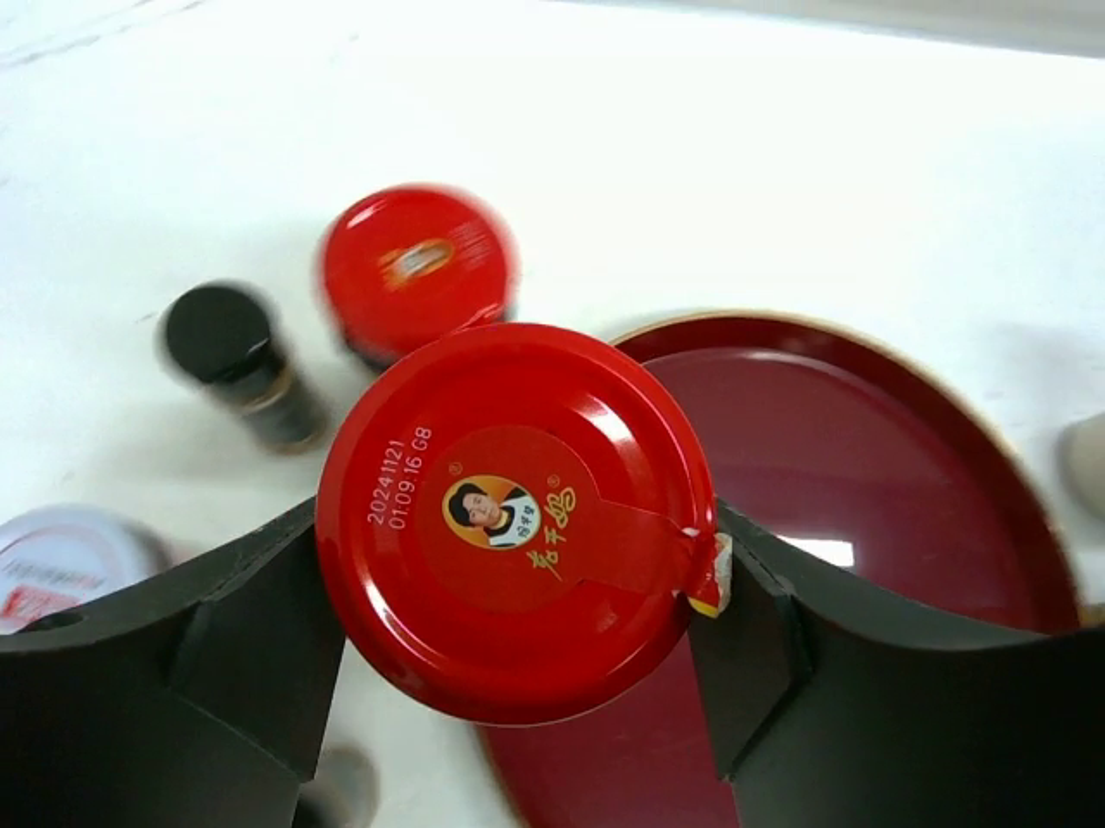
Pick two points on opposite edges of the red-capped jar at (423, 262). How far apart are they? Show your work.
Physical size ≈ 6.4 cm
Opposite edges: (328, 301), (504, 230)
Apparent size = √((504 - 328)² + (301 - 230)²) = 190 px
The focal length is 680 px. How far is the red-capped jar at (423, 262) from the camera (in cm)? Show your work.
Distance = focal length × physical size / apparent size = 680 × 6.4 / 190 = 22.9 cm
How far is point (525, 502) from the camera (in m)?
0.109
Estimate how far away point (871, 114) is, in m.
0.442
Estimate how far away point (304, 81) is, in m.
0.409
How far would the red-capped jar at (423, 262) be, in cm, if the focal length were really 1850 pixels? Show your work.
Distance = focal length × physical size / apparent size = 1850 × 6.4 / 190 = 62.3 cm
